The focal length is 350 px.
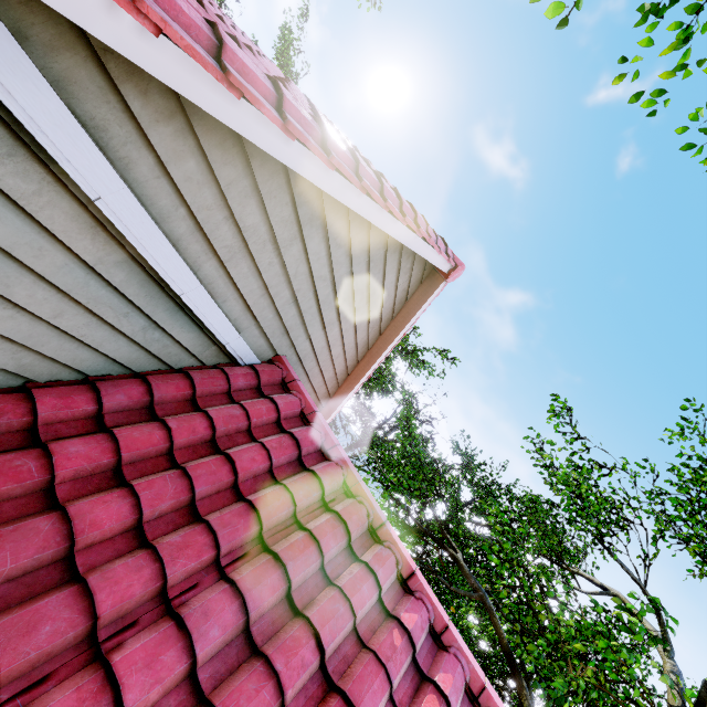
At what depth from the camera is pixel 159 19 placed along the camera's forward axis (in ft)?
4.65

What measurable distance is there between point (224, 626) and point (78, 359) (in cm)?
237

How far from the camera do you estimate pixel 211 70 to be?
1645 mm

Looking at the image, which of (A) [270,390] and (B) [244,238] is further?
(A) [270,390]

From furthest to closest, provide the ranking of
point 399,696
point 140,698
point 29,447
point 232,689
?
point 399,696
point 29,447
point 232,689
point 140,698

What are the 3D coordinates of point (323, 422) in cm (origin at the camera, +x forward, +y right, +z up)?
(450, -39, -88)

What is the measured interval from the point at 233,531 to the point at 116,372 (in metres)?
1.83

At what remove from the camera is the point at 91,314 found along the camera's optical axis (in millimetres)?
2668

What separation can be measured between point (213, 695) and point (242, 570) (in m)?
0.73

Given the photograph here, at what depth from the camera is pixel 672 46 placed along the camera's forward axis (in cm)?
497

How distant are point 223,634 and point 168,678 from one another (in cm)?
38

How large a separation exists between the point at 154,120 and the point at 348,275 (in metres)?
2.58

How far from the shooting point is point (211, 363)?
4094mm

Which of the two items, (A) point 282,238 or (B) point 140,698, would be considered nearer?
(B) point 140,698

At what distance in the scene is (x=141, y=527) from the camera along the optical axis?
267 centimetres

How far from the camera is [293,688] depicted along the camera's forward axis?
99.1 inches

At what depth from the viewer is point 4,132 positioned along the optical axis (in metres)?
1.64

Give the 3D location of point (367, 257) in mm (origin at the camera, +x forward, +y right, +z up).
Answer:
(4191, 164, 1133)

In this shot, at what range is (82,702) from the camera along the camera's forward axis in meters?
1.92

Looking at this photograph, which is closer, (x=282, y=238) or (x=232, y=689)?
(x=232, y=689)

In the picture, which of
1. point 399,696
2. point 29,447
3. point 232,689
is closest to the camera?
point 232,689

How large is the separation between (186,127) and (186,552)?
2873 mm

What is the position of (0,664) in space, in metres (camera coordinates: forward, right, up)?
(1.83, -1.83, -1.61)
